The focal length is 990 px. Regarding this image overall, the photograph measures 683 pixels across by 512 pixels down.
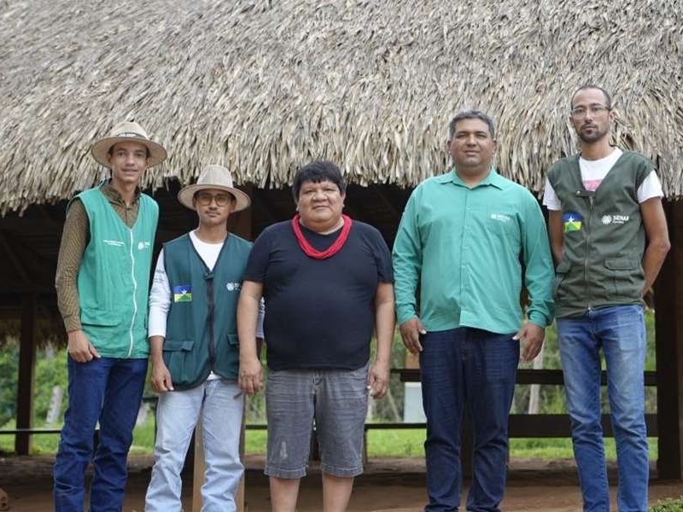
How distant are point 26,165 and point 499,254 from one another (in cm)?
302

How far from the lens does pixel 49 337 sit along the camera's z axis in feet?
40.2

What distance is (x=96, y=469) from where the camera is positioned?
13.1 feet

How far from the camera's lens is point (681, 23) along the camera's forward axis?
560 centimetres

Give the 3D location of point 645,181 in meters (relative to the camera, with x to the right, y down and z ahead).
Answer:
(1.21, -0.30, 3.90)

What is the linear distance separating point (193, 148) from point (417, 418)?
61.6 ft

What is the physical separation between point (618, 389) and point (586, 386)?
12cm

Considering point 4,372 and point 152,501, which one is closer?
point 152,501

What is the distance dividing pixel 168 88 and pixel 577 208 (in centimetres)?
286

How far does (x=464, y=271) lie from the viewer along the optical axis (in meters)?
3.90

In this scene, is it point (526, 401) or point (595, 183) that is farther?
point (526, 401)

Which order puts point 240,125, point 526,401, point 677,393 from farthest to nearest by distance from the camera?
1. point 526,401
2. point 677,393
3. point 240,125

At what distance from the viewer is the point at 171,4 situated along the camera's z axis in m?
6.96

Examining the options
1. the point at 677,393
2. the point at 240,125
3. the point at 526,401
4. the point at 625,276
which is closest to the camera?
the point at 625,276

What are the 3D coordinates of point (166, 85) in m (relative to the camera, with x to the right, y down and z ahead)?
(-1.04, -1.01, 5.87)

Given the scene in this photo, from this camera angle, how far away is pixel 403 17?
6156 mm

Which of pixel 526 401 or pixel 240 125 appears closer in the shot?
pixel 240 125

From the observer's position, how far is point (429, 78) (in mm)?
5671

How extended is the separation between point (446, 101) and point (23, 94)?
2.68 meters

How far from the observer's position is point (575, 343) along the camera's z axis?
12.8ft

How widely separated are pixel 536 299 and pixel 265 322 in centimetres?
109

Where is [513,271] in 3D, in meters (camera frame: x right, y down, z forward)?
(0.69, 0.06, 3.96)

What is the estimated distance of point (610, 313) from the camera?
3.82 metres
